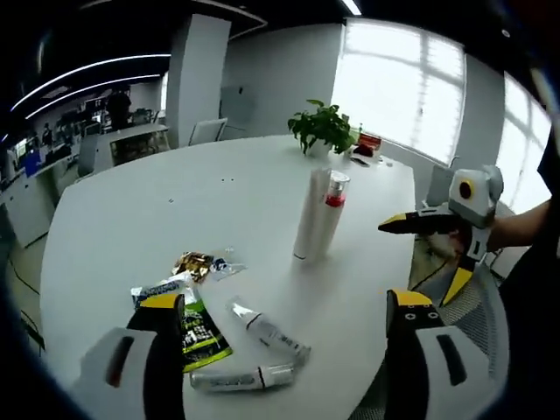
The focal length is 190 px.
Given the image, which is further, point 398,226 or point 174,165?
point 174,165

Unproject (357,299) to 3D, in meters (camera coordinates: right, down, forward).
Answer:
(0.129, 0.159, 0.280)

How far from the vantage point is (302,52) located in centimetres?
208.5

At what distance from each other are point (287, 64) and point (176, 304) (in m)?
3.239

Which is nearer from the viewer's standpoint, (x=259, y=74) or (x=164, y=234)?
(x=164, y=234)

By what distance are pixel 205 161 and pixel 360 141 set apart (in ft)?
4.436

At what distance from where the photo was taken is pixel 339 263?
13.96 inches

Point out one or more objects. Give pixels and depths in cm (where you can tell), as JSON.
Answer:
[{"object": "red-collared pump bottle", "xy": [335, 194], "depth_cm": 30.0}, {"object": "white table", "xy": [131, 210], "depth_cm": 38.9}, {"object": "white tube", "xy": [311, 214], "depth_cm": 26.3}, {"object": "green sachet", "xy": [197, 328], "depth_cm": 19.8}, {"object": "gold sachet", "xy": [194, 262], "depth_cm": 29.8}, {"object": "small clear sachet", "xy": [224, 262]}]

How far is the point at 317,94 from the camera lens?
7.494 ft

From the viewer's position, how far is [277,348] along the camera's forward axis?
18.4cm

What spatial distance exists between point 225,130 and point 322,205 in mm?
3810

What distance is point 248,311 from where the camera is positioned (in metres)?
0.226

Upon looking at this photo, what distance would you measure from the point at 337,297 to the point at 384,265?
154 mm

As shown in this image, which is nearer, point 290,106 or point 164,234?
point 164,234

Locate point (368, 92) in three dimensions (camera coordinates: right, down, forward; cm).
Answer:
(112.8, -156.6, 192.2)

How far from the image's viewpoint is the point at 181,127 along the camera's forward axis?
2.254 meters

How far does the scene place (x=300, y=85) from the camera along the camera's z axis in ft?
7.686

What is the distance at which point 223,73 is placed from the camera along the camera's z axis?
2941 mm
